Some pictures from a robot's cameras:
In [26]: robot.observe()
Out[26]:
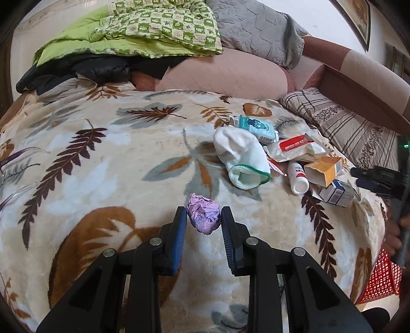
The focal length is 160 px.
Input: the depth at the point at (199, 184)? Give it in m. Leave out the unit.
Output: 0.196
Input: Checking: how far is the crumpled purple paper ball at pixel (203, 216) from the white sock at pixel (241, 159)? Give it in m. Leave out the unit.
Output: 0.122
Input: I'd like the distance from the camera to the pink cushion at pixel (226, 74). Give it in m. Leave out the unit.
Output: 0.525
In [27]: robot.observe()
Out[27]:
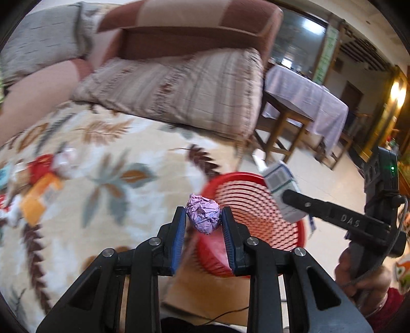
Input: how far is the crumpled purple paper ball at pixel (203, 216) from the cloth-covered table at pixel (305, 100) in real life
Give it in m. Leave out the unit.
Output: 1.721
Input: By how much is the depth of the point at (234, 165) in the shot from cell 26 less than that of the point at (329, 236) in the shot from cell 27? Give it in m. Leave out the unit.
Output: 0.558
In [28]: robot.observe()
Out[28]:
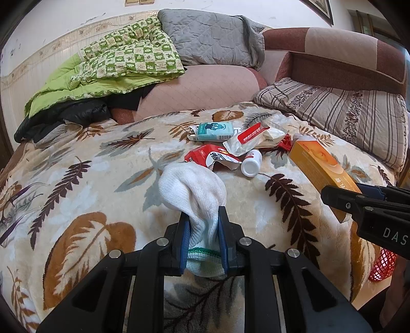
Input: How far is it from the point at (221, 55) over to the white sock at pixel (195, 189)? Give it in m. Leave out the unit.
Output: 0.852
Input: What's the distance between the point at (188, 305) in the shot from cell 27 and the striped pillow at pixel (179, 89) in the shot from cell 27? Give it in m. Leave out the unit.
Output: 0.559
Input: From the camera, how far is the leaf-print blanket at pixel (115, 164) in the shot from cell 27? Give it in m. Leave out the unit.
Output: 0.276
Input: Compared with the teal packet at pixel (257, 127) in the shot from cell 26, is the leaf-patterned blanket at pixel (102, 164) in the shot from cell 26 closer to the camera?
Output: yes
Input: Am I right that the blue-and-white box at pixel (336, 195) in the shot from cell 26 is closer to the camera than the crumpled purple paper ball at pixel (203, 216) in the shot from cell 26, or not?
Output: no
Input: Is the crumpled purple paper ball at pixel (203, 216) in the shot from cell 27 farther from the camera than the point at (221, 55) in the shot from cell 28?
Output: no
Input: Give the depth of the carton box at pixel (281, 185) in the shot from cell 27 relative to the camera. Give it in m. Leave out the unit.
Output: 0.189
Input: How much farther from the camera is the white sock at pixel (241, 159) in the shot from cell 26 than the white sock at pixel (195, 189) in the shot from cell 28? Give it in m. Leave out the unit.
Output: 0.108
